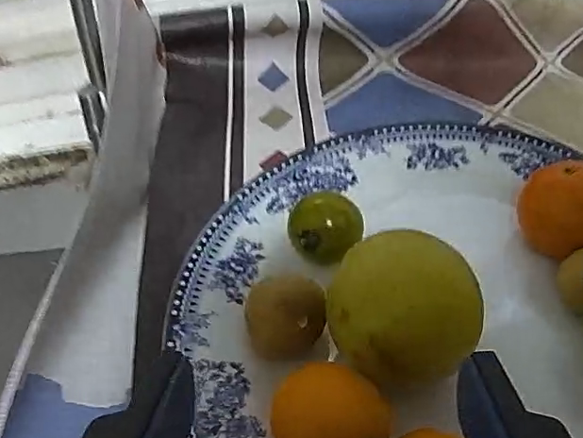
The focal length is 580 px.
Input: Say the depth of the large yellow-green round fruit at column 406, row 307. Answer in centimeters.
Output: 15.4 centimeters.
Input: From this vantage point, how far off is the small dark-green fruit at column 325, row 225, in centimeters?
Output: 20.4 centimeters.
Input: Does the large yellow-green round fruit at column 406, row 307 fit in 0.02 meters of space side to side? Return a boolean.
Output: False
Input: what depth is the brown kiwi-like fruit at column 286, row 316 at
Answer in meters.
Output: 0.176 meters.
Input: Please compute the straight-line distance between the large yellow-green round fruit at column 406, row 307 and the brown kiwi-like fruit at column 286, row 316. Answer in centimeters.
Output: 4.1 centimeters.
